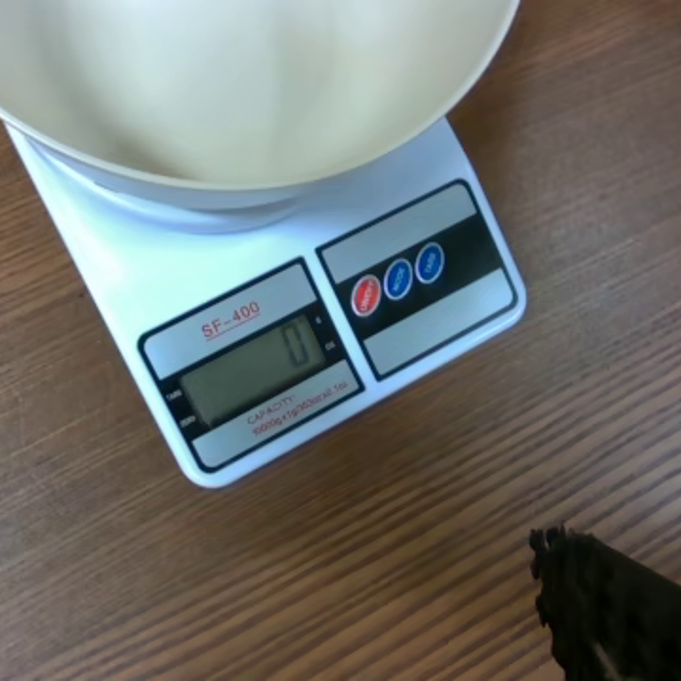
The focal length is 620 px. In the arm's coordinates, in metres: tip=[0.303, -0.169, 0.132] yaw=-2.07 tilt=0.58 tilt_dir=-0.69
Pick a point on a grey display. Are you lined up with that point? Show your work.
Grey display: at (256, 369)
Going straight down, the gripper lands at: (221, 476)
Offset right in the image ≈ 0.012 m
Offset up in the image ≈ 0.038 m
Image right, in the arm's axes = (cos(yaw), sin(yaw)) = (cos(-2.07), sin(-2.07)) = (-0.479, -0.878)
Image up, in the arm's axes = (-sin(yaw), cos(yaw)) = (0.878, -0.479)
Move = offset right · image right + offset up · image up = 0.012 · (-0.479, -0.878) + 0.038 · (0.878, -0.479) = (0.028, -0.029) m
Target = tip + move = (0.303, -0.169) + (0.028, -0.029) = (0.331, -0.198) m
Distance to move = √(0.028² + (-0.029)²) = 0.040 m
Lined up (within 0.02 m)? 0.040 ≥ 0.02, so no
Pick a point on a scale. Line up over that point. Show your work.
Scale: at (286, 318)
Going straight down, the gripper lands at: (221, 476)
Offset right in the image ≈ 0.023 m
Offset up in the image ≈ 0.057 m
Image right, in the arm's axes = (cos(yaw), sin(yaw)) = (cos(-2.07), sin(-2.07)) = (-0.479, -0.878)
Image up, in the arm's axes = (-sin(yaw), cos(yaw)) = (0.878, -0.479)
Move = offset right · image right + offset up · image up = 0.023 · (-0.479, -0.878) + 0.057 · (0.878, -0.479) = (0.039, -0.047) m
Target = tip + move = (0.303, -0.169) + (0.039, -0.047) = (0.342, -0.216) m
Distance to move = √(0.039² + (-0.047)²) = 0.061 m
Lined up before moving (within 0.02 m)? 0.061 ≥ 0.02, so no
